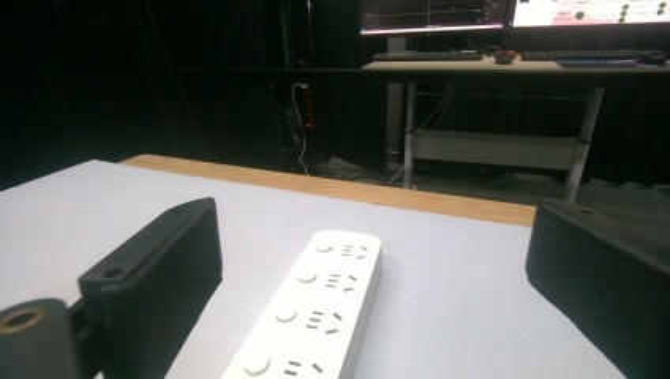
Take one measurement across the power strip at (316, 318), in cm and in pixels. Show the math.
Actual size ≈ 7.5 cm
Opposite edges: (277, 293), (359, 346)
Size in pixels = √((359 − 277)² + (346 − 293)²) = 98 px
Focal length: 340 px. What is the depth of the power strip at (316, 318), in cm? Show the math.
Depth = focal length × actual size ÷ size in pixels = 340 × 7.5 ÷ 98 = 26.0 cm
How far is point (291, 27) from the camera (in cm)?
210.5
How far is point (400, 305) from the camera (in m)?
0.296
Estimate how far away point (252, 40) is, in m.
1.602
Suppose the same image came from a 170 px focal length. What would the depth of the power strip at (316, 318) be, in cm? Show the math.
Depth = focal length × actual size ÷ size in pixels = 170 × 7.5 ÷ 98 = 13.0 cm
